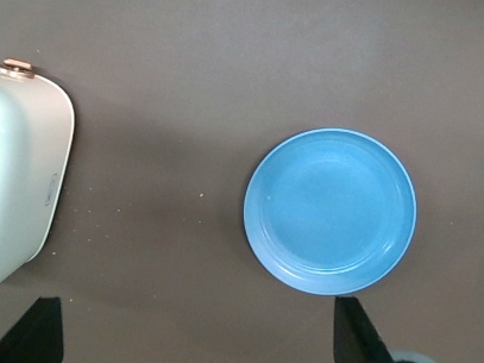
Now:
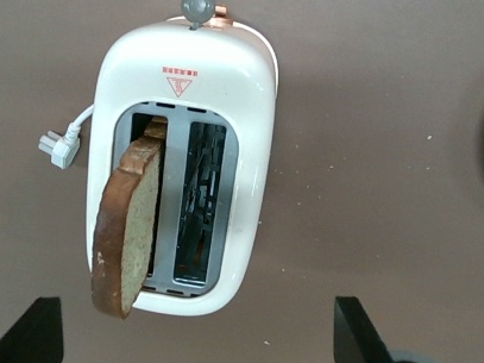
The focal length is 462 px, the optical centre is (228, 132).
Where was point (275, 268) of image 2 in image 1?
[63, 298]
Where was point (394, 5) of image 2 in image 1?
[177, 82]
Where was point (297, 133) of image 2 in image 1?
[92, 178]
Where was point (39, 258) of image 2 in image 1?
out of view
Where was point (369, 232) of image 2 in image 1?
[147, 273]
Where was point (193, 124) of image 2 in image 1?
out of view
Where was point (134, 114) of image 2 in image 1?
out of view
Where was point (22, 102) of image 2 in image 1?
out of view
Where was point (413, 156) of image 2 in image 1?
[187, 210]
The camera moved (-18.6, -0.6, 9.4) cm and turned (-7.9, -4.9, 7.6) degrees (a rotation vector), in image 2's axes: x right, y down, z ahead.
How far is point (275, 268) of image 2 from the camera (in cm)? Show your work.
Same point in image 1: (63, 298)
Lens distortion: small
Without the rotation = (63, 298) rotated by (7.9, 4.9, -7.6) degrees = (130, 242)
Shift in x = 130 - 275 = -145 px
Pixels from centre = 130 - 228 = -98 px
Depth = (focal length * move right - pixels from centre * move ahead) / shift = (462 * (-18.6) - (-98) * 9.4) / (-145) = (-8593.2 - (-921.2)) / (-145) = -7672 / (-145) = 52.9 cm
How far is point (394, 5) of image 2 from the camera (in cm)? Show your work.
Same point in image 1: (177, 82)
Lens distortion: small
Without the rotation = (177, 82) rotated by (7.9, 4.9, -7.6) degrees = (205, 22)
Shift in x = 205 - 394 = -189 px
Pixels from centre = 205 - 228 = -23 px
Depth = (focal length * move right - pixels from centre * move ahead) / shift = (462 * (-18.6) - (-23) * 9.4) / (-189) = (-8593.2 - (-216.2)) / (-189) = -8377 / (-189) = 44.3 cm
